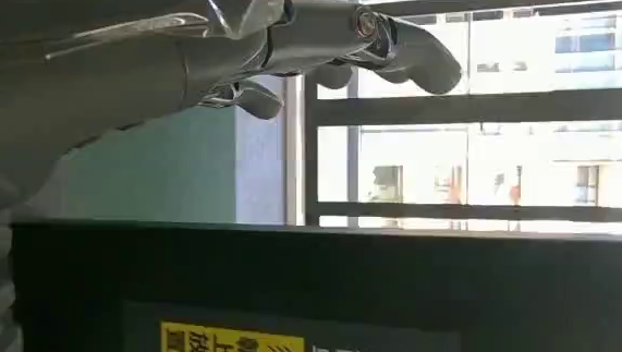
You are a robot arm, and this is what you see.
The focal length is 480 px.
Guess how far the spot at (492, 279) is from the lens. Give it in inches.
It's 8.5 inches away.
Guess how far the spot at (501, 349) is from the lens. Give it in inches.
It's 8.4 inches away.
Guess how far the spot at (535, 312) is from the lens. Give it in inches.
It's 8.2 inches away.
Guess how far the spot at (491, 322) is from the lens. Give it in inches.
It's 8.5 inches away.
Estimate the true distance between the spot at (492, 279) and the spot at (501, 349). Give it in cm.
The distance is about 3.3 centimeters.
